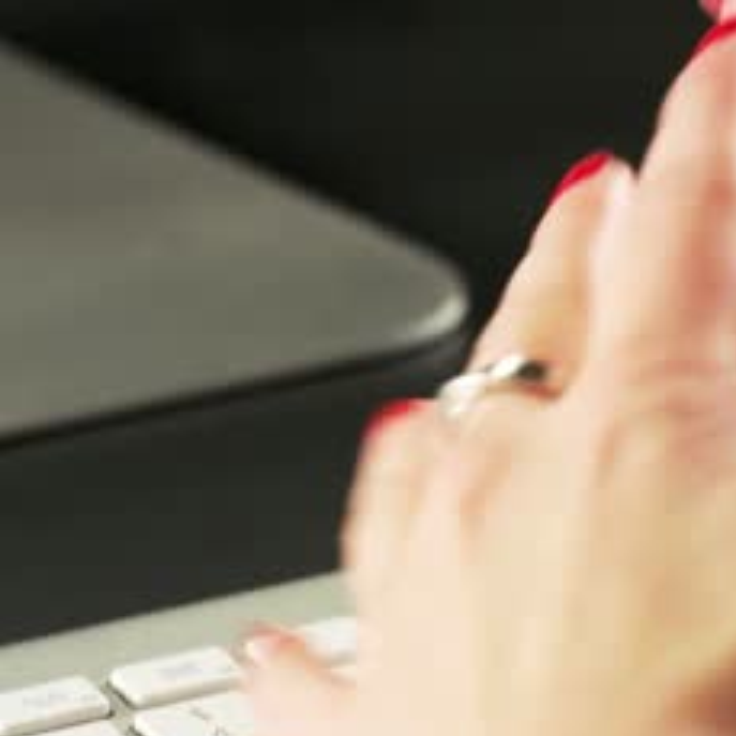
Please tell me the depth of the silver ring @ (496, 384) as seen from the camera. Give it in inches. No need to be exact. 27in
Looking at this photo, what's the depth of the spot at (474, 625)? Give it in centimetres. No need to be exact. 65cm
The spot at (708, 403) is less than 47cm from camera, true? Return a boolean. False
